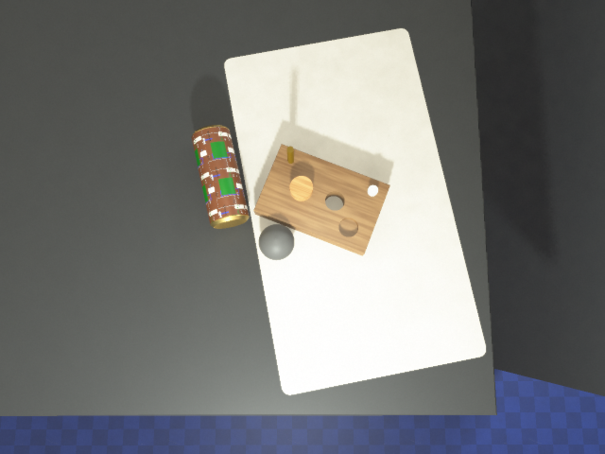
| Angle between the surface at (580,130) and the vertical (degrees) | 0 |
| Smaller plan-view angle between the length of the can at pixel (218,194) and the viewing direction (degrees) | 15 |
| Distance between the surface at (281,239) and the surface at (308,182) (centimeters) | 9 |
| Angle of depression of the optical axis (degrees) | 80 |
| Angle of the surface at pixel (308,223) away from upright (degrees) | 90 |
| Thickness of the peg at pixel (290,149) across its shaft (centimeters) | 1 |
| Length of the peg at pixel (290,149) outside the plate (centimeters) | 5 |
